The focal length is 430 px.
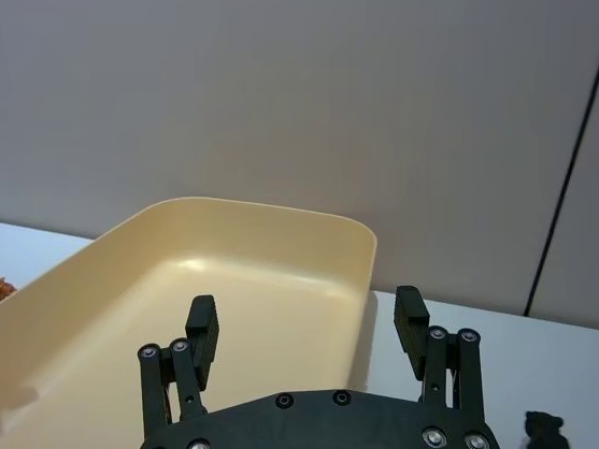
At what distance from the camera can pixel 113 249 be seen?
407 mm

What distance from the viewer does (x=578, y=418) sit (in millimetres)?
329

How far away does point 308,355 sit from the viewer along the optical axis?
0.375 meters

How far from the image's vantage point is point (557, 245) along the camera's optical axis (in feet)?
1.277

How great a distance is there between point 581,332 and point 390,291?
0.597 feet

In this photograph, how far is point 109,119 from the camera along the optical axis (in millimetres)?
461

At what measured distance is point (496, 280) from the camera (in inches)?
16.69

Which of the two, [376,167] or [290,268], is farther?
[290,268]

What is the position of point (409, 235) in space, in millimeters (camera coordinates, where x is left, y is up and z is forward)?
(-111, -11, 429)

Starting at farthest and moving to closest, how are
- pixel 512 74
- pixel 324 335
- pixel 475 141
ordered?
pixel 324 335 → pixel 475 141 → pixel 512 74

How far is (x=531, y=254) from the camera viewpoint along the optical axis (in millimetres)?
400

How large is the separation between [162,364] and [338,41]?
0.306 metres

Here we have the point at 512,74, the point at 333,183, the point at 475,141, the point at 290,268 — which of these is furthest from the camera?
the point at 290,268

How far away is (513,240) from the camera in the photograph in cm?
39.9

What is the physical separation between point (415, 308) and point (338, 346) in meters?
0.230

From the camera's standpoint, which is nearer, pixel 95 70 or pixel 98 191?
pixel 95 70

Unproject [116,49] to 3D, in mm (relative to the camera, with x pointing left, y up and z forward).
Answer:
(184, 177, 419)

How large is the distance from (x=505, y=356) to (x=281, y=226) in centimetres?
24.7

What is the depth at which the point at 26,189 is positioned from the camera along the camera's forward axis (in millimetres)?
545

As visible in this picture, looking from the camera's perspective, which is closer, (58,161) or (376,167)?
(376,167)

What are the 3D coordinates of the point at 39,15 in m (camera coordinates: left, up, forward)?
(0.267, 0.215, 0.423)

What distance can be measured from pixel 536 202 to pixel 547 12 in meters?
0.156

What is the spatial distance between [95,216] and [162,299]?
0.176m
